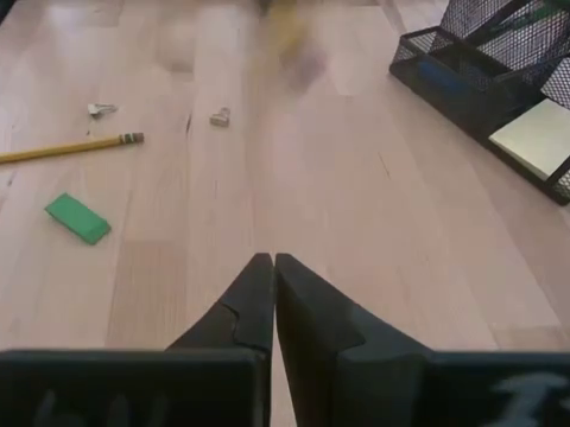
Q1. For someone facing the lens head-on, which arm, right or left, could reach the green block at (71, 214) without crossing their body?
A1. right

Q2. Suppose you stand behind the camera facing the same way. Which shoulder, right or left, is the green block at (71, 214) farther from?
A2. right

